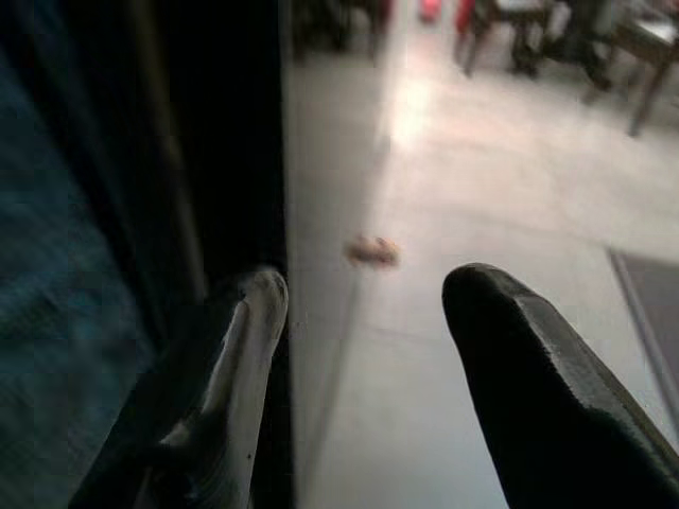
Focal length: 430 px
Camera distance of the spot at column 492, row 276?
0.091 m
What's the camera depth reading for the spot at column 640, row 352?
1.014 m
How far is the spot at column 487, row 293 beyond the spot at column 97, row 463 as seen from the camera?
0.028 m
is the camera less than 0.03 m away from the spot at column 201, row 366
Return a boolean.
False
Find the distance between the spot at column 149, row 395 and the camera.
0.062 m
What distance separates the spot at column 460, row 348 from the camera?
0.101 m
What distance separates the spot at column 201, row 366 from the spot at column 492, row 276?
0.060 m
